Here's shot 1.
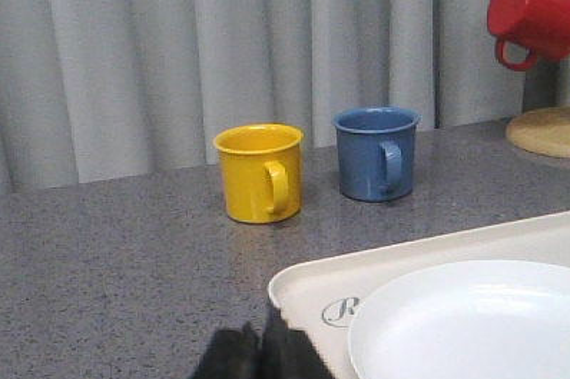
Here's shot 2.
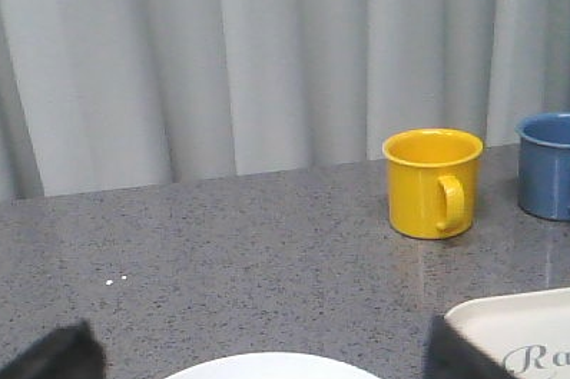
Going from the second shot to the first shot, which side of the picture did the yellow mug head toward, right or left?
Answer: left
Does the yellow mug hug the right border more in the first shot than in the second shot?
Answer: no
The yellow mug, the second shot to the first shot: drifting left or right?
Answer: left
